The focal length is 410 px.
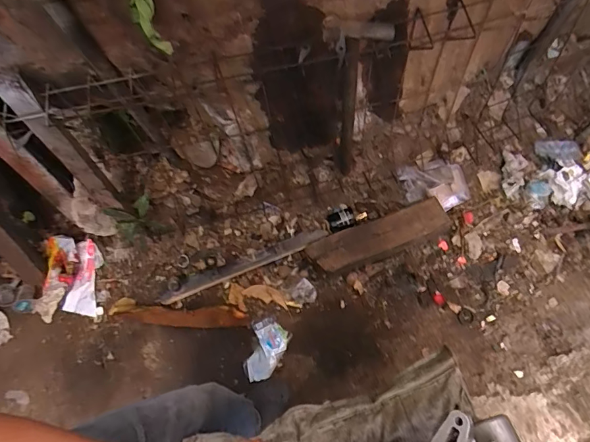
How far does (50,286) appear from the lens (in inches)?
52.95

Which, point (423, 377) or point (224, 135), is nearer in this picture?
point (423, 377)

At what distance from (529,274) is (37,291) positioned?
1584 millimetres

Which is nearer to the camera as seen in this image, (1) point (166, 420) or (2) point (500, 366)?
(1) point (166, 420)

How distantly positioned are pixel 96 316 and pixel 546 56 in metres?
1.54

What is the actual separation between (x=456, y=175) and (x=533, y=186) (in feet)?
0.88

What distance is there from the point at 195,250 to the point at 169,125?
1.317 feet

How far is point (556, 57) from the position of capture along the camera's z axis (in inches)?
44.79

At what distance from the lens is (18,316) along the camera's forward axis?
4.324ft

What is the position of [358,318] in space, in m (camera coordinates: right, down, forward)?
(0.196, 0.300, 1.266)

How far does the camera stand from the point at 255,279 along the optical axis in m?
1.33

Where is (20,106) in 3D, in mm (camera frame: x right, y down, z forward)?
(-560, -233, 836)

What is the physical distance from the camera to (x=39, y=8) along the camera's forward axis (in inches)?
26.75

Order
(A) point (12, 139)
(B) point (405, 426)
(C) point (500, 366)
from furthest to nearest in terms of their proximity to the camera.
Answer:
(C) point (500, 366) > (A) point (12, 139) > (B) point (405, 426)

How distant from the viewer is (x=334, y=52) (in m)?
0.82

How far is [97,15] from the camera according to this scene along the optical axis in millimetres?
716

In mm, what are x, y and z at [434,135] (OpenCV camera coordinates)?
(452, -275, 1323)

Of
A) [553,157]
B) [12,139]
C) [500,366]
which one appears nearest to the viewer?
[12,139]

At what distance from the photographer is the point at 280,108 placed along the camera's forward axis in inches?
41.10

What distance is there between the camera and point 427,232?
4.121 feet

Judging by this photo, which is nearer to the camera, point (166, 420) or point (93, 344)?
point (166, 420)

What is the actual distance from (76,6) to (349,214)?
0.89 m

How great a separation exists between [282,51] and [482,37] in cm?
48.3
